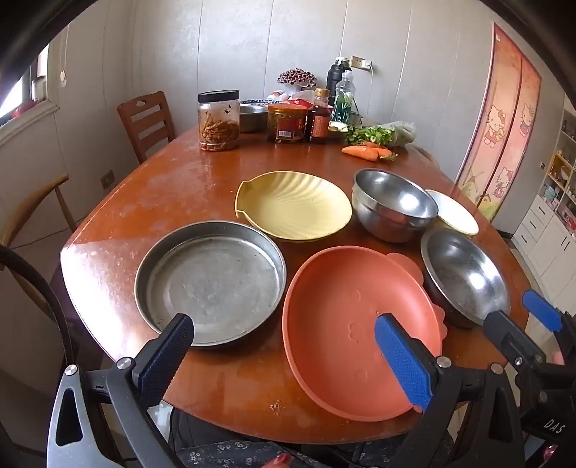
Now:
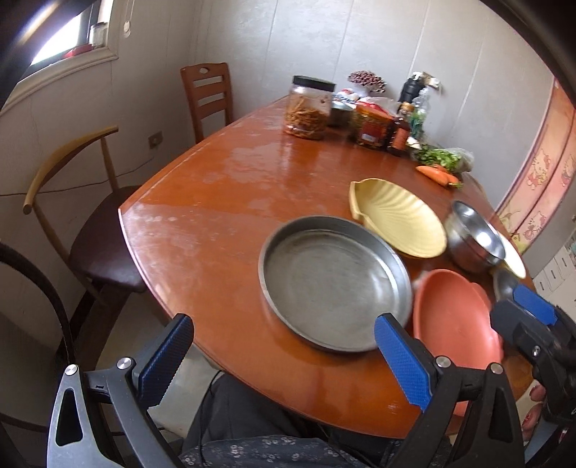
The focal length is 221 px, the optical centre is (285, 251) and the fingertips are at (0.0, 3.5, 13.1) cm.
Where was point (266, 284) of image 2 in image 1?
[139, 299]
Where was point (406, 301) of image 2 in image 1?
[281, 288]
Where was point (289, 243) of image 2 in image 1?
[172, 255]
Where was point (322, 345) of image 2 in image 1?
[196, 345]
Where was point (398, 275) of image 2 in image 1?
[278, 264]
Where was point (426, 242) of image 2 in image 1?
[328, 222]
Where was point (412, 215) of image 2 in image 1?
[317, 198]
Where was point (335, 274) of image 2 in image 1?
[213, 275]
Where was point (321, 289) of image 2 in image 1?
[198, 292]
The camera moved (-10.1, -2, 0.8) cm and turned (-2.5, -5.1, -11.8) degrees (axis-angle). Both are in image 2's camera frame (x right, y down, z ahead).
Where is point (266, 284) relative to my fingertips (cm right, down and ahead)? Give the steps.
In image 1: (139, 299)
Lens distortion: too large to triangulate
Depth ≈ 17.1 cm
Right of the camera = (x − centre x) × depth ÷ focal length = (266 − 285) × 17.1 ÷ 221 = -1.5 cm
Down from the camera = (y − centre y) × depth ÷ focal length = (284 − 251) × 17.1 ÷ 221 = 2.6 cm
Offset = (right, down, depth) − fingertips = (-1.5, 2.6, 17.1) − (0.0, 3.5, 13.1) = (-1.5, -0.9, 4.0) cm
Is that point where the fingertips would close? no
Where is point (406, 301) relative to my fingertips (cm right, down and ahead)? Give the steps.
In image 1: (281, 288)
Lens distortion: too large to triangulate
Depth ≈ 17.4 cm
Right of the camera ≈ 10.8 cm
Down from the camera ≈ 4.5 cm
Offset = (right, down, depth) − fingertips = (10.8, 4.5, 17.4) − (0.0, 3.5, 13.1) = (10.8, 1.0, 4.3) cm
Is that point where the fingertips would close? no
